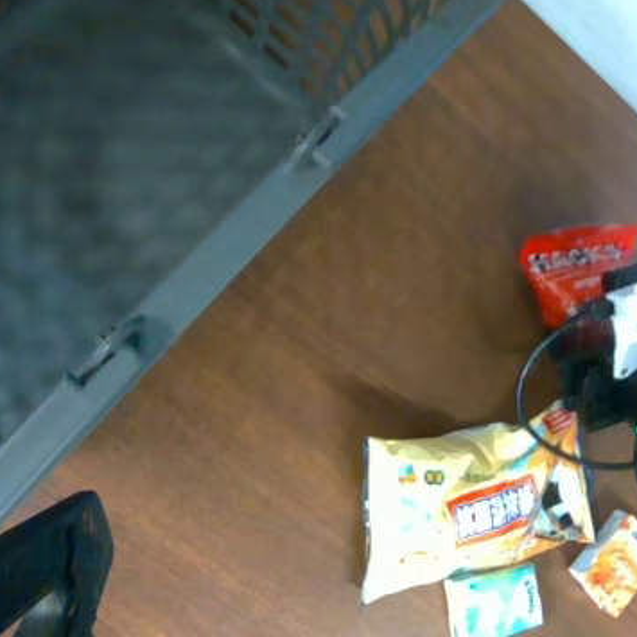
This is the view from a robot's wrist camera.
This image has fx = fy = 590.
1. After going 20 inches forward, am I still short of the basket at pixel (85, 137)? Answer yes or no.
No.
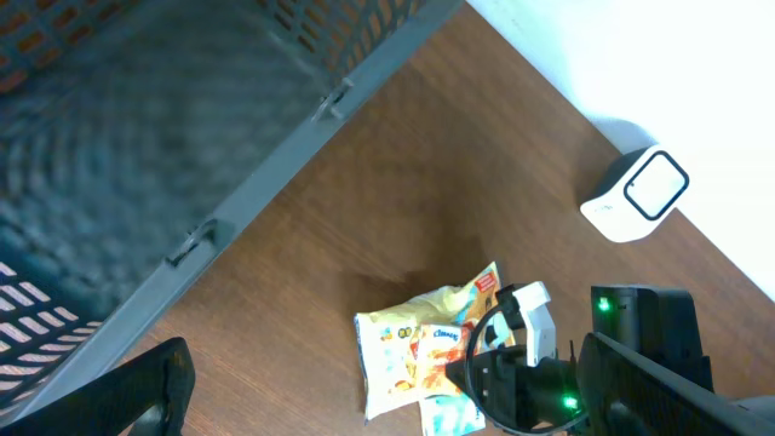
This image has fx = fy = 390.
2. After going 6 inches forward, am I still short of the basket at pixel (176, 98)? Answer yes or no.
Yes.
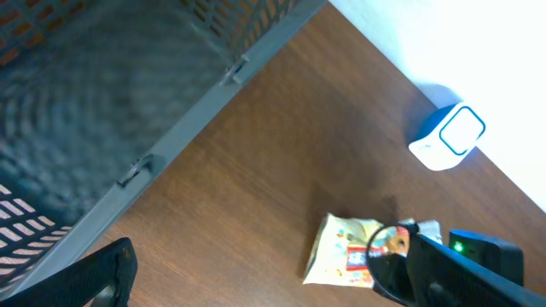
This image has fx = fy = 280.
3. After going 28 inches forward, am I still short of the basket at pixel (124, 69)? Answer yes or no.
No.
